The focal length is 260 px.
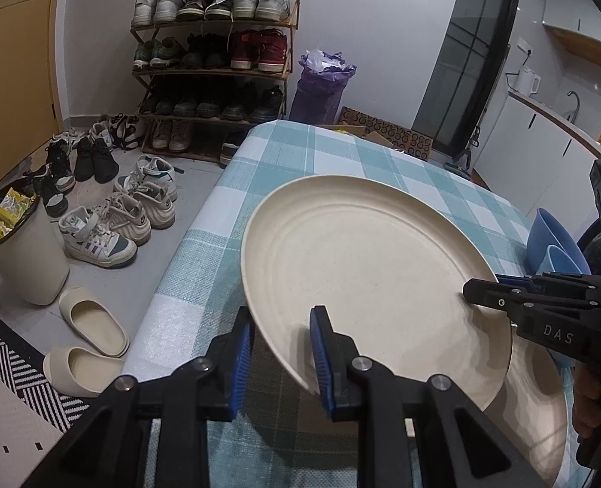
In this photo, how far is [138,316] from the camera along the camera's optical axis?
57.1 centimetres

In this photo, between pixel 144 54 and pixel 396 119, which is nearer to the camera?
pixel 144 54

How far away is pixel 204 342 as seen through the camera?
0.515 feet

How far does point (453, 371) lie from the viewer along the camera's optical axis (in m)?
0.13

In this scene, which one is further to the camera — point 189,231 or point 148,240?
point 148,240

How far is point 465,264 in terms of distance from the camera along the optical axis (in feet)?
0.64

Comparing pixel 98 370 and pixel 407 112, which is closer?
pixel 98 370

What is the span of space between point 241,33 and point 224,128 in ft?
1.68

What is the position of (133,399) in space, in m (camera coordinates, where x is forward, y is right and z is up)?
(0.055, -0.047, -0.045)

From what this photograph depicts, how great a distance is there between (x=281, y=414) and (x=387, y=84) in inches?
50.33

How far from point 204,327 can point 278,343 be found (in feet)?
0.25

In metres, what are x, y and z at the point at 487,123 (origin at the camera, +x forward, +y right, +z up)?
(1.534, 1.494, 0.940)

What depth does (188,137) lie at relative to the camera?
1.08m

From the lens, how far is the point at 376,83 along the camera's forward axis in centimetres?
101.1

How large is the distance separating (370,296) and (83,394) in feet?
2.06

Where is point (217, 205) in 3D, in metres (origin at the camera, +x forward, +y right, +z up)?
(0.253, -0.083, 0.038)

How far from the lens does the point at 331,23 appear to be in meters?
0.82

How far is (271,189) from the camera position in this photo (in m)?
0.29

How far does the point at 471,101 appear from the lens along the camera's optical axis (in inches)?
58.44

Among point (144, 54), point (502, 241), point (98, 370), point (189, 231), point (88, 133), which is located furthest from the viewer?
point (88, 133)

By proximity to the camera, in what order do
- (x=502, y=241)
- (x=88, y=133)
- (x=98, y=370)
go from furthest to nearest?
(x=88, y=133) → (x=98, y=370) → (x=502, y=241)

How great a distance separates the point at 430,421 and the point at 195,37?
1.25m

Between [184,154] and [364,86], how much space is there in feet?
2.90
